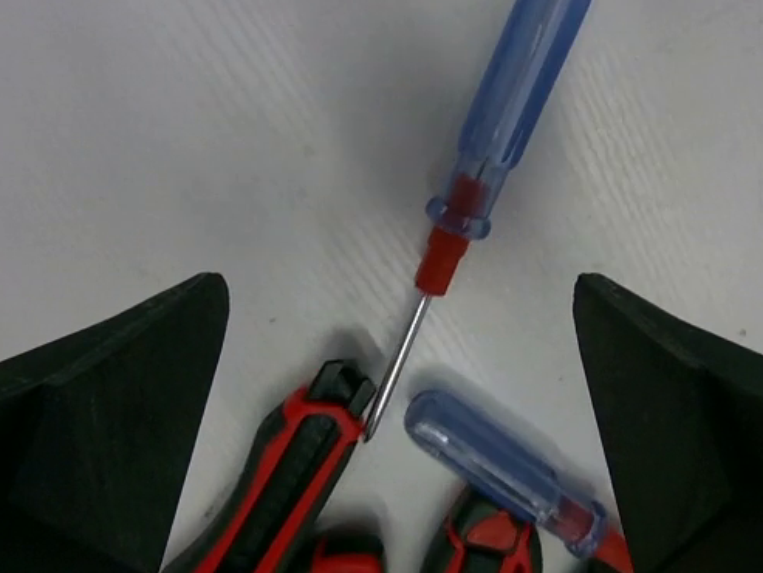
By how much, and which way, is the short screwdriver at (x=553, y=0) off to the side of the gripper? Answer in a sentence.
My estimate is 1.6 inches to the right.
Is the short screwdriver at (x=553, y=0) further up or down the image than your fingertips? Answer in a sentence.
In the image, the short screwdriver at (x=553, y=0) appears further up.
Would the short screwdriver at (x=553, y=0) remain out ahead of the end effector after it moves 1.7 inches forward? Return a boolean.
true
